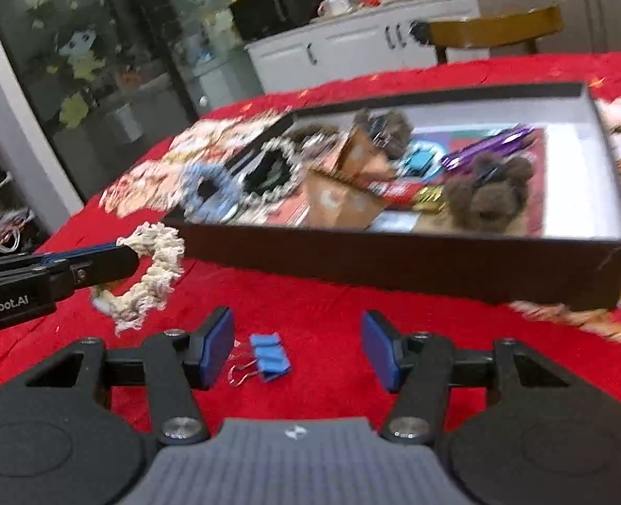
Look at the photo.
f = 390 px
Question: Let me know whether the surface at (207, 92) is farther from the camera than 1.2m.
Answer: Yes.

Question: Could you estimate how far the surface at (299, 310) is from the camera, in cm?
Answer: 23cm.

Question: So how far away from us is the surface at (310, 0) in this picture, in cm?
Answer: 182cm.

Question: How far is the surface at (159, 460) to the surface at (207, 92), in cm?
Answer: 227cm.

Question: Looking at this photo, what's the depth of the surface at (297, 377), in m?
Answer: 0.19m.

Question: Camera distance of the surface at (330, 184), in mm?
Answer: 243mm.

